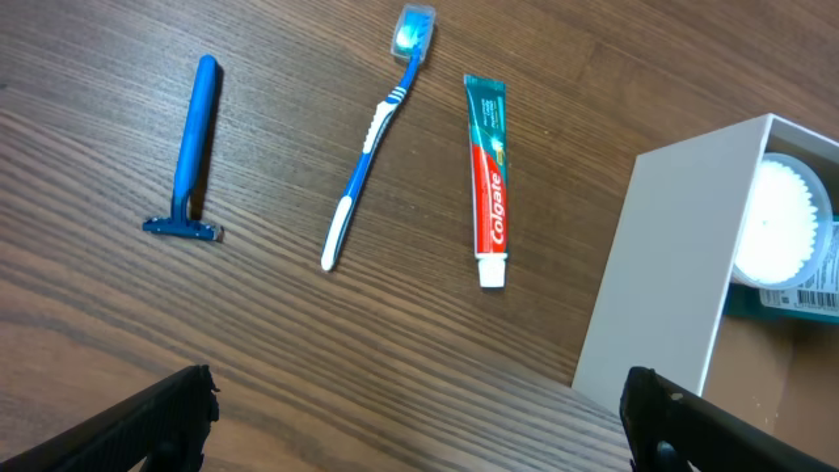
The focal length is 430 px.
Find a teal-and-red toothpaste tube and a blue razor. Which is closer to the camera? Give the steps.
Teal-and-red toothpaste tube: at (485, 89), depth ≈ 29.0 cm
Blue razor: at (176, 224), depth ≈ 25.3 cm
Depths: 25.3 < 29.0
Closer to the camera: blue razor
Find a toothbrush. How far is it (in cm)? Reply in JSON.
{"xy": [414, 25], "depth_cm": 28.1}
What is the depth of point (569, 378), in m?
0.31
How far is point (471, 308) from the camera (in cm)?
29.6
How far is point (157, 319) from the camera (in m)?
0.26
